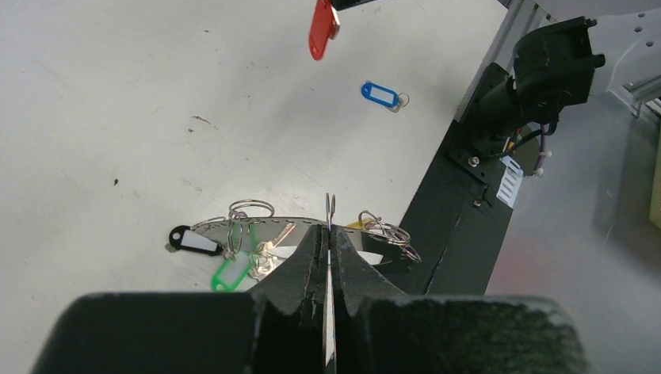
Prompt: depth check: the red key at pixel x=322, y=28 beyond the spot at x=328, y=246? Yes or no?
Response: Yes.

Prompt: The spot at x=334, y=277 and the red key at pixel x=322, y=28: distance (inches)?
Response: Looks like 7.7 in.

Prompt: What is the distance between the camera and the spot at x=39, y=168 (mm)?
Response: 284 mm.

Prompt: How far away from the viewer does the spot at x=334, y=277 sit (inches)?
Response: Looks like 3.5 in.

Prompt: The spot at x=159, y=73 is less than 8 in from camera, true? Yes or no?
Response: No.

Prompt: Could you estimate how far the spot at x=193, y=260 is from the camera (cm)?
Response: Maybe 30.2 cm.

